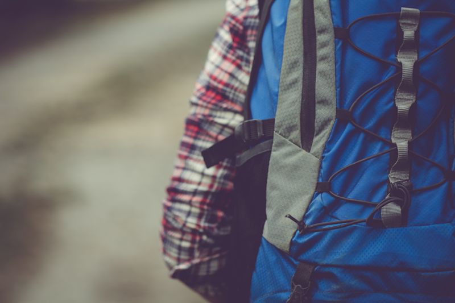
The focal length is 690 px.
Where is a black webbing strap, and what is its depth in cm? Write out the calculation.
Location: (239, 140)
Opposite edges: (203, 160), (274, 120)
Apparent size = √((274 - 203)² + (160 - 120)²) = 81 px
True size ≈ 10.9 cm
Depth = focal length · true size / apparent size = 690 · 10.9 / 81 = 92.9 cm
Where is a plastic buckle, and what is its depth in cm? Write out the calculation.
Location: (249, 131)
Opposite edges: (234, 135), (263, 127)
Apparent size = √((263 - 234)² + (135 - 127)²) = 30 px
True size ≈ 3.8 cm
Depth = focal length · true size / apparent size = 690 · 3.8 / 30 = 87.4 cm
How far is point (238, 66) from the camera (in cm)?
97.6
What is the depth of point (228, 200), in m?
1.014
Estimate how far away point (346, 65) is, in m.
0.821
